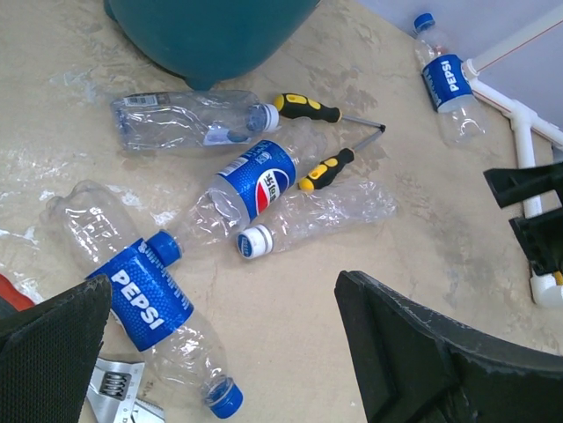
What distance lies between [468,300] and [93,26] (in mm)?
609

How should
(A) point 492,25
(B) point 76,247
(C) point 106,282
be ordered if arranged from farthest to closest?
1. (A) point 492,25
2. (B) point 76,247
3. (C) point 106,282

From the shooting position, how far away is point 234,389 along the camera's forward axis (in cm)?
33.2

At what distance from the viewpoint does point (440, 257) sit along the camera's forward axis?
0.573m

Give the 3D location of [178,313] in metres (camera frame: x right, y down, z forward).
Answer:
(-0.084, 0.082, 0.298)

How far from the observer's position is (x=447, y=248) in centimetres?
58.7

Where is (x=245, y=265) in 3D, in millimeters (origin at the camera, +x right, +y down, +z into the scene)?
(-39, 58, 404)

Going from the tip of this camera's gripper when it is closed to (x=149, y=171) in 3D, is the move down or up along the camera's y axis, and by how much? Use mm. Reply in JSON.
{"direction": "up", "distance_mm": 66}

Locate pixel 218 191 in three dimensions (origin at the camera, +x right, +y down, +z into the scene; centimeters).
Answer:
(-5.9, -1.8, 34.7)

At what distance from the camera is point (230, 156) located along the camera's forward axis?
1.409 ft

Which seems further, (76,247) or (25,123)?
(25,123)

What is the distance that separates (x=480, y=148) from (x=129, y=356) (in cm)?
67.3

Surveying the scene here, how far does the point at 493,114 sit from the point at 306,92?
17.98 inches

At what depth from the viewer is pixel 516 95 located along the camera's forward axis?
0.840 m

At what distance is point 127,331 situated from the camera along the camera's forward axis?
0.294 metres

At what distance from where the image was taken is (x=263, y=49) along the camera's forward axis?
384 mm

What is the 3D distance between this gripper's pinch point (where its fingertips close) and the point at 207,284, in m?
0.241

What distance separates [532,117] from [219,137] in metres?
0.695

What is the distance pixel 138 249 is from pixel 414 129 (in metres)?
0.492

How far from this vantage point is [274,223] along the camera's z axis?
39.9cm

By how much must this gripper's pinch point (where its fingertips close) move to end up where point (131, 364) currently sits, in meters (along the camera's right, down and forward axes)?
(-0.107, 0.104, 0.161)

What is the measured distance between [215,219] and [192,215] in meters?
0.021

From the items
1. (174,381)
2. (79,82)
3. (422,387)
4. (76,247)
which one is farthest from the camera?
(79,82)

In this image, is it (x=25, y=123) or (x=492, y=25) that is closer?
(x=25, y=123)

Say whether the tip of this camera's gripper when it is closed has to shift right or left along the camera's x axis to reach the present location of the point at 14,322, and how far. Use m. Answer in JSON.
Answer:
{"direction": "left", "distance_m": 0.045}

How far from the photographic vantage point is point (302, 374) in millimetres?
406

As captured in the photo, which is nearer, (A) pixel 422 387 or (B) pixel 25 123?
(A) pixel 422 387
